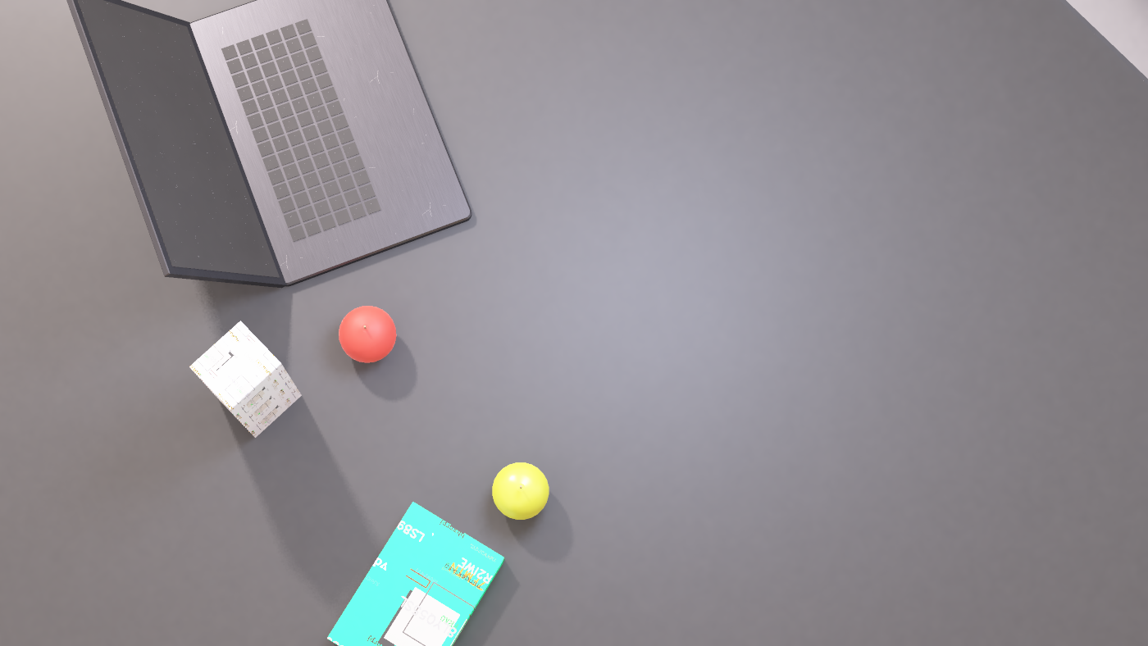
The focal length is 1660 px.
The camera sees the point at 194,275 at a depth of 1.81 metres.
The laptop near 271,135 has a depth from the camera of 2.01 metres.
In this photo, of the point at 302,48 and the box near 247,379, the one closer to the camera is the box near 247,379.
Seen from the camera, the point at 316,114 lies at a depth of 2.02 metres.
The range from the camera to the point at 849,120 is 2.06 metres.
The direct distance between the box near 247,379 and the laptop near 271,135 works out to 0.37 metres.
Measured from the camera, the point at 176,175 is 1.87 metres away.
